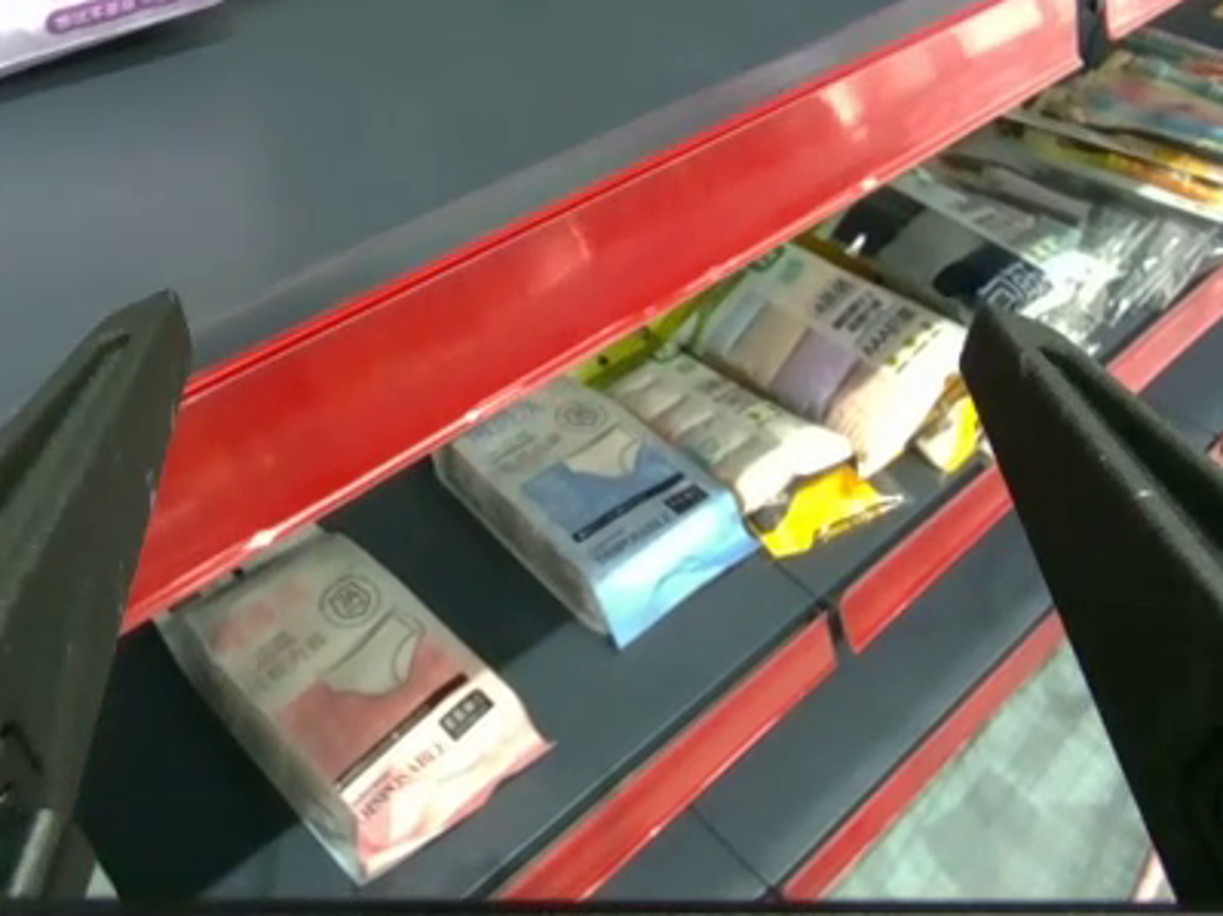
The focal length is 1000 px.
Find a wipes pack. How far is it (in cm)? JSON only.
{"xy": [602, 503], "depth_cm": 65.4}
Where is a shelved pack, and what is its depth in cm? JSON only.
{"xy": [375, 718], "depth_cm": 55.1}
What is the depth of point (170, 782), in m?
0.577
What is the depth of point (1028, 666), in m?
1.091
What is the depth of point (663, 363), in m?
0.783
